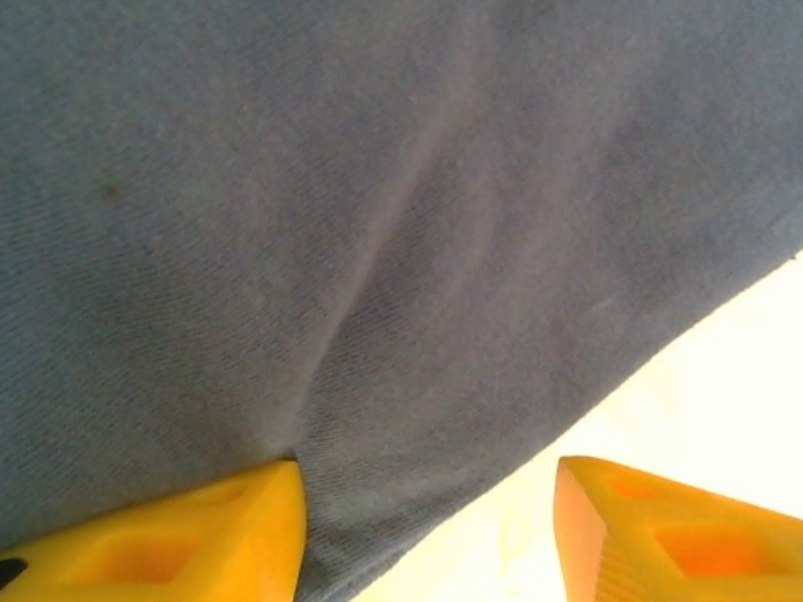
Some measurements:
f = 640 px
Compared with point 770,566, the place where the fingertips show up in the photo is higher.
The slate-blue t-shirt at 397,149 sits 5 cm from the gripper's fingertips.
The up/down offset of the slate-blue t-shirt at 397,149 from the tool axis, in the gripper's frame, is 5 cm up.
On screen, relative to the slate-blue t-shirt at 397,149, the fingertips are lower.
